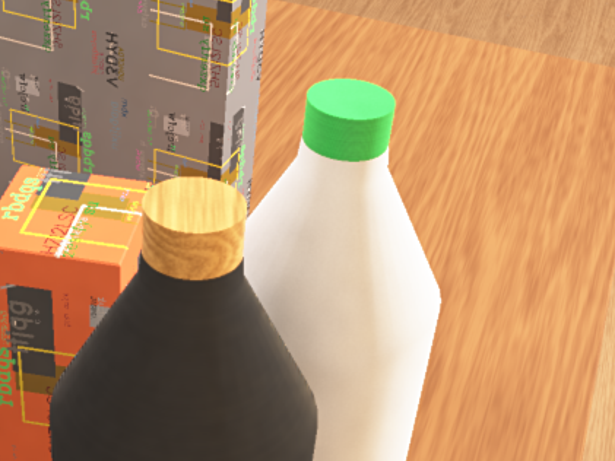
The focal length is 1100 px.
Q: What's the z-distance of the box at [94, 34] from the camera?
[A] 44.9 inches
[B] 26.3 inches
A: [B]
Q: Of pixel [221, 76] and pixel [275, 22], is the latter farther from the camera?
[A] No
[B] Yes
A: [B]
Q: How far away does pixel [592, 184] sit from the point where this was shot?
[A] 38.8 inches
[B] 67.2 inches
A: [A]
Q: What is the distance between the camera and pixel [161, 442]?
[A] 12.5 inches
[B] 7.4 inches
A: [A]
